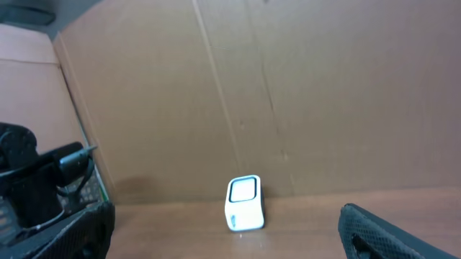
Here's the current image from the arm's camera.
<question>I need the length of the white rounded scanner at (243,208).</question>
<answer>14.0 centimetres</answer>
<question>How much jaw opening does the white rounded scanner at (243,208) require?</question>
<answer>9.2 centimetres</answer>
